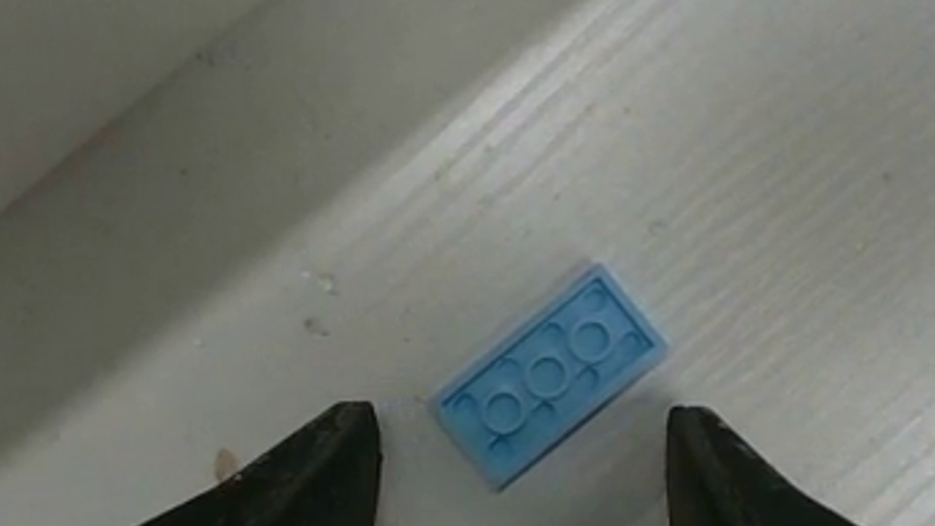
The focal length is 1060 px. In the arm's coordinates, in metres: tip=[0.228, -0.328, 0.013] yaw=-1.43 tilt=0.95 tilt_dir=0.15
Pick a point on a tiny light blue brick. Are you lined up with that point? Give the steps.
Tiny light blue brick: pixel (589, 342)
Spot straight below the gripper: (534, 431)
Offset right in the image ≈ 0.008 m
Offset up in the image ≈ 0.012 m
Image right, in the arm's axes = (cos(yaw), sin(yaw)) = (cos(-1.43), sin(-1.43)) = (0.140, -0.990)
Image up, in the arm's axes = (-sin(yaw), cos(yaw)) = (0.990, 0.140)
Move = offset right * image right + offset up * image up = 0.008 * (0.140, -0.990) + 0.012 * (0.990, 0.140) = (0.013, -0.006) m
Goal = tip + move = (0.228, -0.328) + (0.013, -0.006) = (0.241, -0.334) m
Distance to move = sqrt(0.013^2 + (-0.006)^2) = 0.014 m
Lined up (within 0.02 m)? 0.014 < 0.02, so yes
